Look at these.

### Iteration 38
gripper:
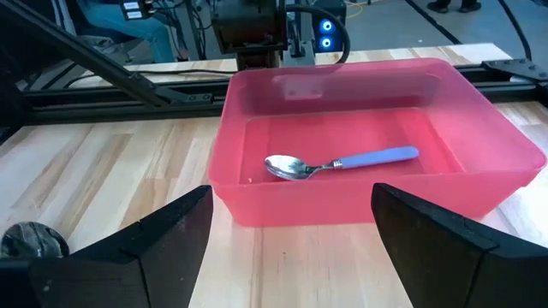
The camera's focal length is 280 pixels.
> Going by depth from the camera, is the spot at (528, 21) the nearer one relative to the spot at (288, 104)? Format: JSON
{"estimate": false}
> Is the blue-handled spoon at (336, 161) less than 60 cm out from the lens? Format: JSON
{"estimate": true}
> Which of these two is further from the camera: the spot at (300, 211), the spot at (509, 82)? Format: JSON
{"estimate": "spot at (509, 82)"}

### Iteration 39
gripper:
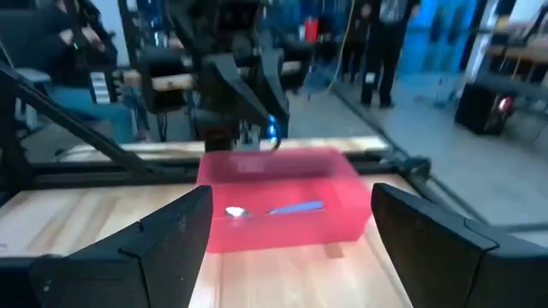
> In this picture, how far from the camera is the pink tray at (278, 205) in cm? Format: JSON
{"estimate_cm": 47.7}
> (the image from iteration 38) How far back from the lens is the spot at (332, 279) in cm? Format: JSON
{"estimate_cm": 21.4}
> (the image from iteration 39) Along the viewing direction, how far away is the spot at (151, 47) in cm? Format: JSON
{"estimate_cm": 23.5}
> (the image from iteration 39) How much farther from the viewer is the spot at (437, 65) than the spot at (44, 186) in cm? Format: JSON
{"estimate_cm": 411.6}
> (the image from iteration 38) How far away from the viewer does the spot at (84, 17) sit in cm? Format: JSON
{"estimate_cm": 155.9}
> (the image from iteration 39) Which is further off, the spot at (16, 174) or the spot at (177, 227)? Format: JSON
{"estimate": "spot at (16, 174)"}
